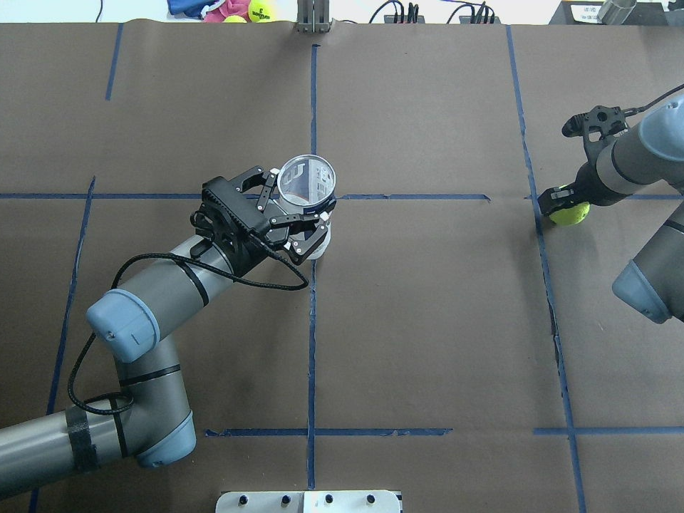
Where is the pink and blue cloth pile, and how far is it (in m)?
(206, 11), 1.155 m
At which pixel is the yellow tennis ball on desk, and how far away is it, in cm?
(258, 11), 112.4 cm
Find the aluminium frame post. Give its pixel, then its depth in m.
(313, 16), 0.991 m
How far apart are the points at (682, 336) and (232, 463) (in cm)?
74.8
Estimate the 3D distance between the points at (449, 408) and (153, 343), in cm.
46.5
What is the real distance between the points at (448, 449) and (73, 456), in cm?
50.9
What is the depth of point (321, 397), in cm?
77.2
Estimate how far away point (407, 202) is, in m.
0.894
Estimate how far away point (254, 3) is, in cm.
112.2
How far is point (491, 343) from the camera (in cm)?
80.3
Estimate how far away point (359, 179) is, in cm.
90.9
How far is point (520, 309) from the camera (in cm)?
82.5
